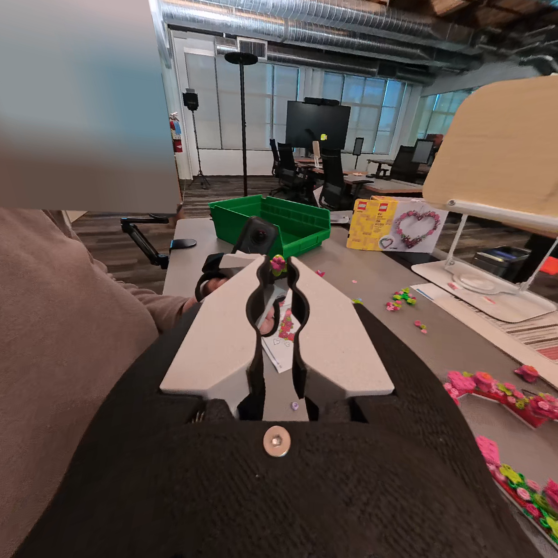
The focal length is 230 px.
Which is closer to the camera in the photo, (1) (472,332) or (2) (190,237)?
(1) (472,332)

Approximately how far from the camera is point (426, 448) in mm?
52

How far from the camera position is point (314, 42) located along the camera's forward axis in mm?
4565

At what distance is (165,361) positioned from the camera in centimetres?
7.2

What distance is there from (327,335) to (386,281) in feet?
1.638

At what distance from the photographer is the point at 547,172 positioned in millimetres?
398

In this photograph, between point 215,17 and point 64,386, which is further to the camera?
point 215,17

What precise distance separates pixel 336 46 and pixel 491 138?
6.166m

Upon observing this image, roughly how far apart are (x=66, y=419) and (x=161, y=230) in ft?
10.137

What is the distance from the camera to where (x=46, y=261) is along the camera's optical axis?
18.7cm

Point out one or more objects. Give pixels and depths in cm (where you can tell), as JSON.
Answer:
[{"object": "green bin", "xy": [271, 223]}, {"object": "heart-shaped flower build", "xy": [513, 401], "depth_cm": 27.1}, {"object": "tan board", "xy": [498, 144], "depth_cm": 44.1}, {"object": "yellow set box", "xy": [395, 224], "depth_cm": 63.2}, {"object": "instruction sheet", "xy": [279, 350], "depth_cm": 34.2}]

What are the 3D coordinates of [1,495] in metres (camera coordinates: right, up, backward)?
(-0.139, -0.109, -0.117)

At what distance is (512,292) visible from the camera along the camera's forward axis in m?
0.490

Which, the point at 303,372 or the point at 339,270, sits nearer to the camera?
the point at 303,372

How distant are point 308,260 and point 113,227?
129.92 inches

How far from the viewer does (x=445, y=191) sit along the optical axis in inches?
19.85

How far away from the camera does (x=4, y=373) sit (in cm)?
13.4

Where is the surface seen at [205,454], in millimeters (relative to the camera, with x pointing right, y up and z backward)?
(-15, -36, -48)
